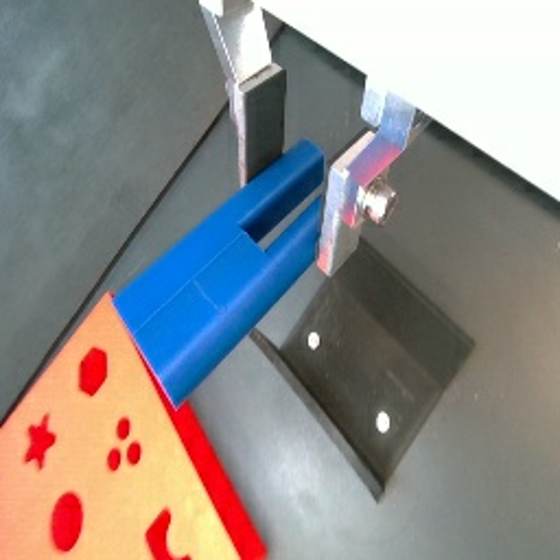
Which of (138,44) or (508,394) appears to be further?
(138,44)

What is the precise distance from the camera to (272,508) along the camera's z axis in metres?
0.290

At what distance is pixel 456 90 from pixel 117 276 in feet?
1.321

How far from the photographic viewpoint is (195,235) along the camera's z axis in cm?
13.7

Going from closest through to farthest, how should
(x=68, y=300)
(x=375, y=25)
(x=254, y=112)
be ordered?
(x=375, y=25) → (x=254, y=112) → (x=68, y=300)

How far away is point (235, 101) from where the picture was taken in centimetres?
13.5

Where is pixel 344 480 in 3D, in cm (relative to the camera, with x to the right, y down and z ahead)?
(5.8, 12.1, 27.9)

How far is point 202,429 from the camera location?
323 millimetres

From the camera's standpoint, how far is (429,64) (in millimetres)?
69

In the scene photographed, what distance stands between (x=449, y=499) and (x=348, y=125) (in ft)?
0.892

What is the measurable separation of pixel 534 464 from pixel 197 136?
0.392 metres

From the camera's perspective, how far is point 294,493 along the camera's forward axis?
28.8cm

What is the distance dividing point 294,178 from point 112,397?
24.3 centimetres

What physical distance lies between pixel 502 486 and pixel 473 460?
2.1cm

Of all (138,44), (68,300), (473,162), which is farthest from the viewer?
(68,300)

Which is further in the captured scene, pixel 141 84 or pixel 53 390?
pixel 141 84

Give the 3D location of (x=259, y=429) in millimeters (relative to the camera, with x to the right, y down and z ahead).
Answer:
(-13, 100, 309)

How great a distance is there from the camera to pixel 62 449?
12.14 inches

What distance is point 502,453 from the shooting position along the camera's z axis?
0.251 m

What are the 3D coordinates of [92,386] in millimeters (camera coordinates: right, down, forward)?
(-167, 72, 315)

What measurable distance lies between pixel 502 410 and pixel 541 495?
0.046m

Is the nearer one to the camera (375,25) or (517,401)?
(375,25)

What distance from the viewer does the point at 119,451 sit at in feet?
0.953
